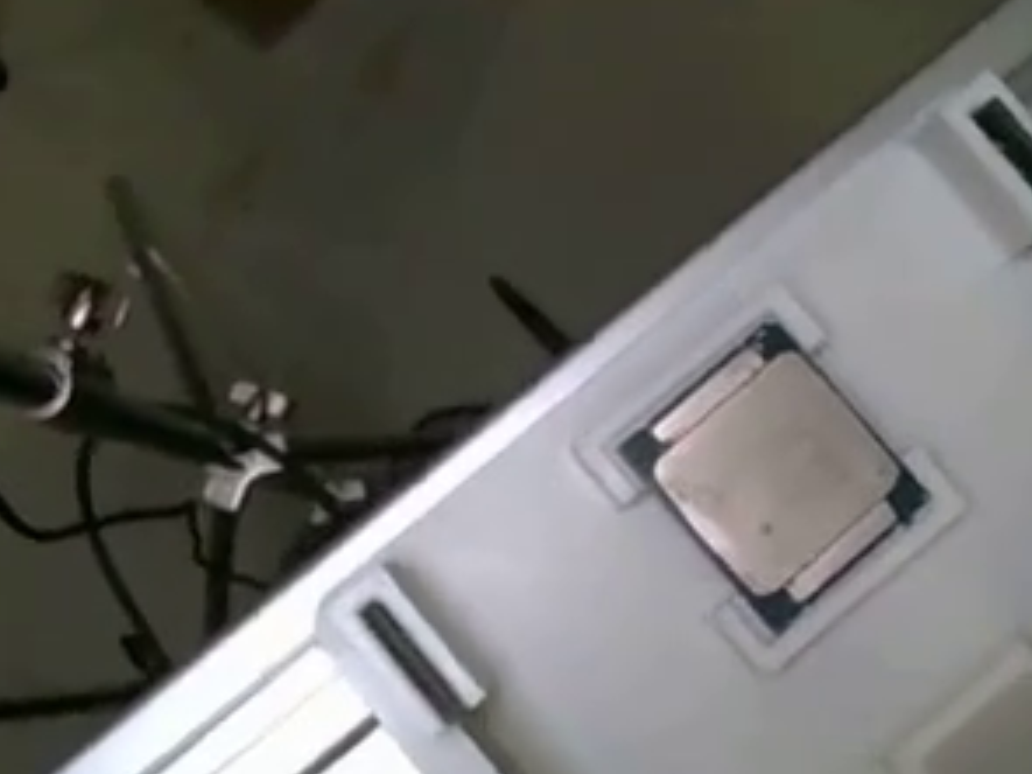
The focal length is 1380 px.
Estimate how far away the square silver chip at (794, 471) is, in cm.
29.7
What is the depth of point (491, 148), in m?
1.193
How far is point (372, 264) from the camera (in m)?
1.180
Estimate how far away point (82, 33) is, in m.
1.214
